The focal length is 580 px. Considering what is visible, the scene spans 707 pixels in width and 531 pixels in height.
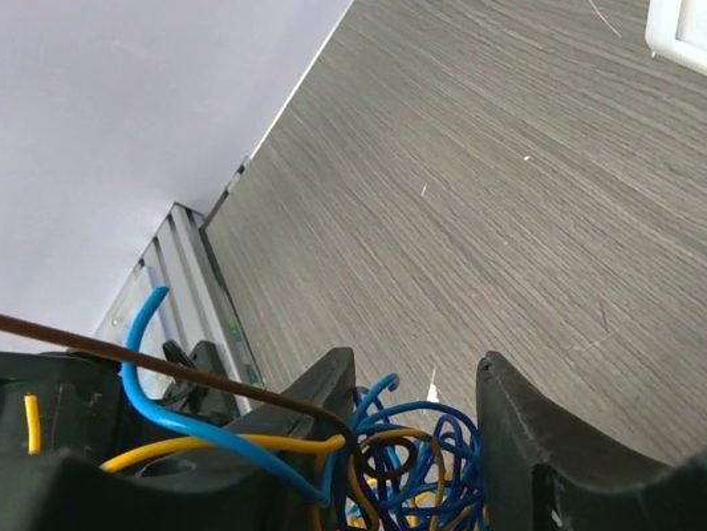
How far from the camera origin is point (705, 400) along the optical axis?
183 mm

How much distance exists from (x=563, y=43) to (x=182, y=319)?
1.250 feet

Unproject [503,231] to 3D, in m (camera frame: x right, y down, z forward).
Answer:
(0.075, -0.017, 0.279)

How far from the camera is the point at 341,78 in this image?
1.492 feet

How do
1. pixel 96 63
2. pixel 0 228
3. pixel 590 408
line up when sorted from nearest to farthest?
1. pixel 590 408
2. pixel 96 63
3. pixel 0 228

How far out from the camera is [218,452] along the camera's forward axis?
0.082 metres

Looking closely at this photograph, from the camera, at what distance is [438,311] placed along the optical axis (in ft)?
0.966

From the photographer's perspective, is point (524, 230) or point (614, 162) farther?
point (524, 230)

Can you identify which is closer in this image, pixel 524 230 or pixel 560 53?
pixel 524 230

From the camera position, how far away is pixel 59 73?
52.6 cm

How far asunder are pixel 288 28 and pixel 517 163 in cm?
36.3

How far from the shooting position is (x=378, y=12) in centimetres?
44.7

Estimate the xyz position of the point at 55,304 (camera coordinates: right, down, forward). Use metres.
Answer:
(-0.308, 0.042, 0.637)

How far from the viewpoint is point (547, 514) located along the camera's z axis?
6.0 centimetres

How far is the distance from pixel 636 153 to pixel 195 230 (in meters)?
0.460

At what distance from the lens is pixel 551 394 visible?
0.752ft

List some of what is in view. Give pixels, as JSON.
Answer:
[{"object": "brown strand", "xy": [68, 343]}]

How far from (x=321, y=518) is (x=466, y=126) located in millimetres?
270
